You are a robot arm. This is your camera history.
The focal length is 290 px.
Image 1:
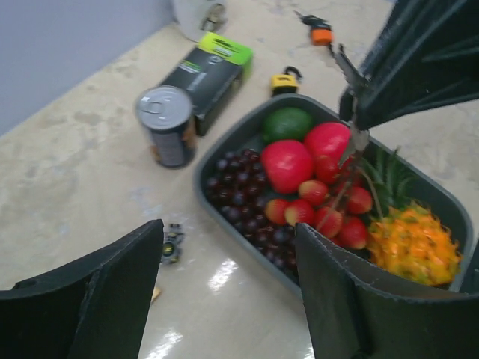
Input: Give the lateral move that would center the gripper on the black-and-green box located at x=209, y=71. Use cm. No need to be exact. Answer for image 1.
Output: Left by 5 centimetres
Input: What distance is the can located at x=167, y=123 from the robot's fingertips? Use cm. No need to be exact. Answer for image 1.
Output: 27 centimetres
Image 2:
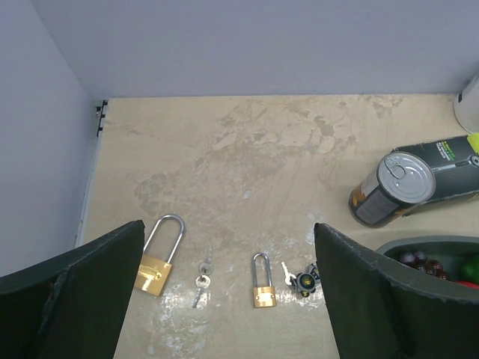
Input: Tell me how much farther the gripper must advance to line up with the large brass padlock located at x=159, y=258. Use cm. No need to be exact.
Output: 12 centimetres
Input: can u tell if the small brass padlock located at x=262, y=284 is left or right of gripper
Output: Right
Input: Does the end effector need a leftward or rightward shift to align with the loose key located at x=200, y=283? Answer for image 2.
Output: Left
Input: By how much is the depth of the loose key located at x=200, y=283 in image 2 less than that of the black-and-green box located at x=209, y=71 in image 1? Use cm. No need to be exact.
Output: 9 centimetres
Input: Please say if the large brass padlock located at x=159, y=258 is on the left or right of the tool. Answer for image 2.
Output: Left
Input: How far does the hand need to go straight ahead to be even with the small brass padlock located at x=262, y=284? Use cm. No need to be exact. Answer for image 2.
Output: 8 centimetres
